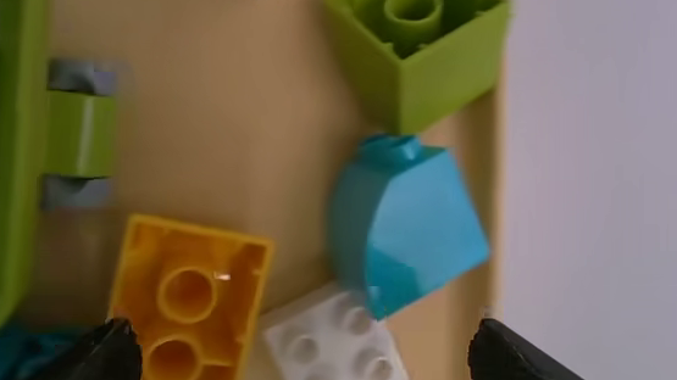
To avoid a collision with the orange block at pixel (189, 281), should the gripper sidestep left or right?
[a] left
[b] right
b

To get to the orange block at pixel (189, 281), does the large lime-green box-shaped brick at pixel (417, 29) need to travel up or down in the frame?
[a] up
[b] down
b

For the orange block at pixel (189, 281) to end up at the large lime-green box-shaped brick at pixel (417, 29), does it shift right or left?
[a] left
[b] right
b

